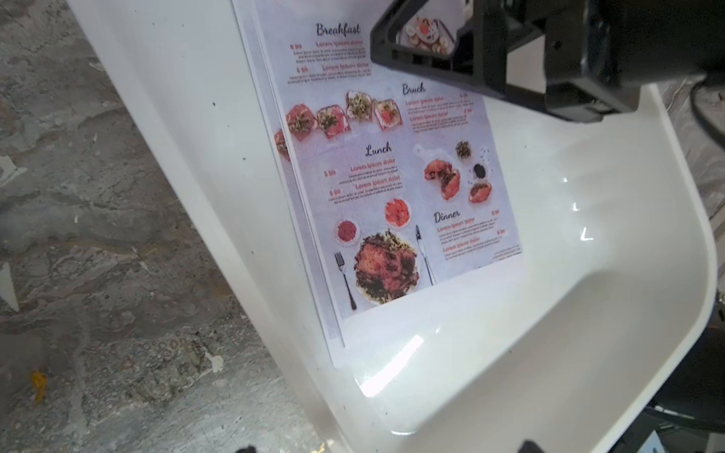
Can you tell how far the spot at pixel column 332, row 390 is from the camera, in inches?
8 in, roughly.
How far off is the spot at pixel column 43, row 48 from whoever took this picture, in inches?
It's 7 in away.
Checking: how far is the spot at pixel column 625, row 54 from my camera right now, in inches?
About 5 in.
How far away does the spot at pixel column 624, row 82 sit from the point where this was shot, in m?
Depth: 0.14 m.
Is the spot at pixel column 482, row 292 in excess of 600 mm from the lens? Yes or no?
no
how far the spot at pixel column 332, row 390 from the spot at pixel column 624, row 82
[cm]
Around 19 cm.
